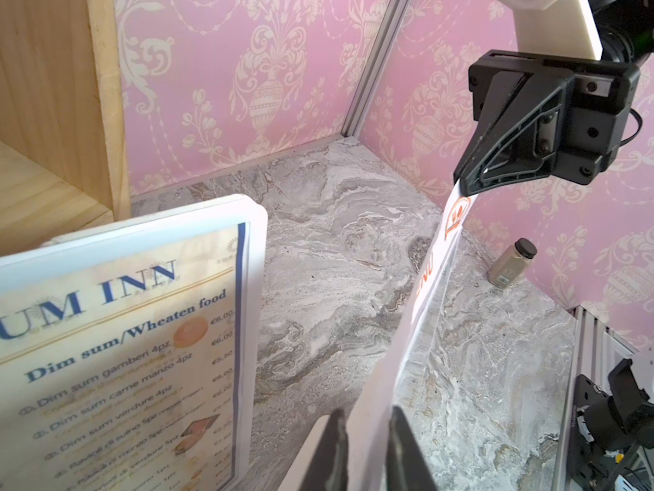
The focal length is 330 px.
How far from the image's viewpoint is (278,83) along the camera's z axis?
647 mm

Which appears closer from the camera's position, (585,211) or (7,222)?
(7,222)

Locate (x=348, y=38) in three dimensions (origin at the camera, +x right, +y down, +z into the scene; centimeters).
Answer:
(4.9, -42.3, 71.0)

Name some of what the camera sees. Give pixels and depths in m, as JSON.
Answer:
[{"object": "blue-bordered DIM SUM INN menu", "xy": [75, 354], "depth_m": 0.158}, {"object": "small jar", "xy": [511, 264], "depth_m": 0.643}]

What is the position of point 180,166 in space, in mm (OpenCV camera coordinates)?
(-248, -130, 606)

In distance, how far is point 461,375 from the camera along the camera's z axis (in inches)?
20.22

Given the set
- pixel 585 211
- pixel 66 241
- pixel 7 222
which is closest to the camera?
pixel 66 241

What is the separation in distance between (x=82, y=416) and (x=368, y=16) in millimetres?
797

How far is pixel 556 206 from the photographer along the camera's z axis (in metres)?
0.69

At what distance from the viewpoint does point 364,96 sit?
0.87 metres

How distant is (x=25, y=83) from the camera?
0.22 m

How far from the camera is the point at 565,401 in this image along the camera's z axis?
0.54 m

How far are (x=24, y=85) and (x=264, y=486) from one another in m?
0.37

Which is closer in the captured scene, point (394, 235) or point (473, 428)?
point (473, 428)

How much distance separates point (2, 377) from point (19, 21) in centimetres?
17.4

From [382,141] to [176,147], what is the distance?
54.0cm

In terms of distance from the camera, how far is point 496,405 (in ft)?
1.63

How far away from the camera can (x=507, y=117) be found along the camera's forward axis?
19.2 centimetres
